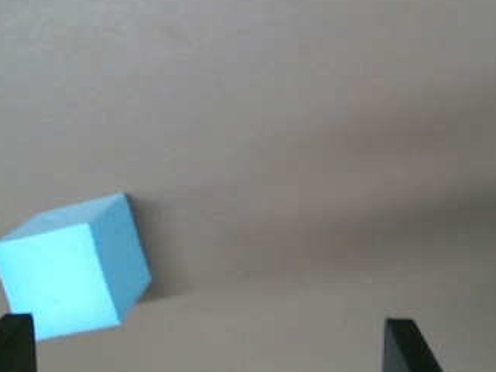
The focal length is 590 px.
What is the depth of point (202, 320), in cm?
38.0
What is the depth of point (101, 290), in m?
0.32
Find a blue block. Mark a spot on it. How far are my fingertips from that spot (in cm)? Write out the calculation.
Where the fingertips would meet: pixel (214, 329), depth ≈ 16.4 cm
Blue block: pixel (71, 265), depth ≈ 32.0 cm
Forward = object depth - fingertip depth = 32.0 - 16.4 = 15.6 cm
Right of the fingertips ≈ -8.8 cm
Down from the fingertips ≈ 2.2 cm
Total distance = √(forward² + right² + down²) = √(15.6² + (-8.8)² + 2.2²) = 18.0 cm
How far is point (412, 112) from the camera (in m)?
0.35
